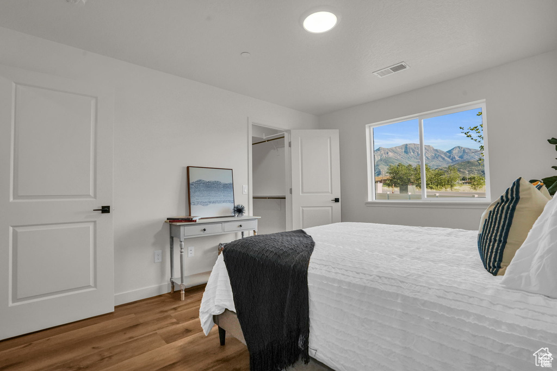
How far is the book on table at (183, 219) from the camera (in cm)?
285.7
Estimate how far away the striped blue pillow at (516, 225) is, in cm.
101.7
